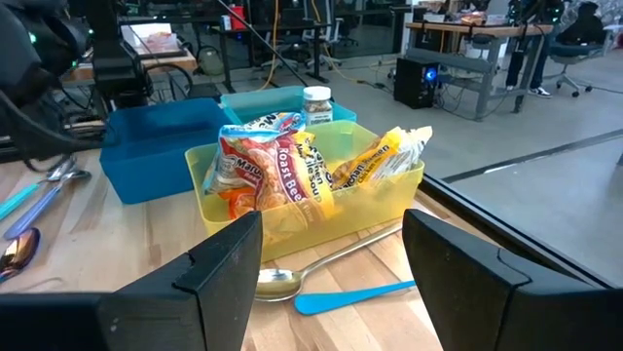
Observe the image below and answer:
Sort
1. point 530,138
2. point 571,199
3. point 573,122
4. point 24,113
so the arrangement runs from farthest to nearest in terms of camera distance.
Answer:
point 573,122 → point 530,138 → point 571,199 → point 24,113

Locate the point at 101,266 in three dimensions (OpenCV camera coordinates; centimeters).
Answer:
(-21.8, 9.8, 32.9)

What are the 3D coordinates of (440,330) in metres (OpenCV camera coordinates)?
(0.035, 0.042, 0.085)

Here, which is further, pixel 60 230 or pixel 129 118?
pixel 129 118

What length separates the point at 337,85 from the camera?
14.080ft

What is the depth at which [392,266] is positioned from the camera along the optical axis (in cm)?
32.1

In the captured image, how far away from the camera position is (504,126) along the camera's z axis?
289.1 cm

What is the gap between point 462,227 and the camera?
0.37 m

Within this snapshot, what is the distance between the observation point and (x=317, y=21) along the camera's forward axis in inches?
177.02

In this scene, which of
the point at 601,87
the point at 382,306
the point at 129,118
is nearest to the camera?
the point at 382,306

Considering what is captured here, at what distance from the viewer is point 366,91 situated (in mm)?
4014

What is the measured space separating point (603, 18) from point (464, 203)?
4.35m

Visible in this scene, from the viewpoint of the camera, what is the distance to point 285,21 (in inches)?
166.67

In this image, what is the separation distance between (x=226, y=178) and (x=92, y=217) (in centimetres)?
19.7

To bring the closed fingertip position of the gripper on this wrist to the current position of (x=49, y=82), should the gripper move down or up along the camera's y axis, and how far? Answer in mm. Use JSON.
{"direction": "up", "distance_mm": 107}

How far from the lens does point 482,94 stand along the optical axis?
2.99 meters

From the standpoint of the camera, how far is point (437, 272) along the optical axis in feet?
0.28

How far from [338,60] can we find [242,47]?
155.0 cm

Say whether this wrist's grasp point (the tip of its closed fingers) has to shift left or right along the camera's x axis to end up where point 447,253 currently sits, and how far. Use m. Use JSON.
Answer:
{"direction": "right", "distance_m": 0.024}

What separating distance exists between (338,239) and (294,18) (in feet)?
14.99

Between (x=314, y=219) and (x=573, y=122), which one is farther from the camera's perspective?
(x=573, y=122)

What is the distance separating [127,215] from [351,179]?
29.1cm

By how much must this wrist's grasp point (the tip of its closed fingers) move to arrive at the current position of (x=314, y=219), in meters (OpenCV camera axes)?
(-0.005, 0.029, 0.214)

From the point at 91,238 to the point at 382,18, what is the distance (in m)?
5.95

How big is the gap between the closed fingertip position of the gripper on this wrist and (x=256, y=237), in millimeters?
30

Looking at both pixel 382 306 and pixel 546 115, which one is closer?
pixel 382 306

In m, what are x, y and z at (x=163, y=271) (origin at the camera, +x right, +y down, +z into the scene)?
(-0.031, 0.021, 0.066)
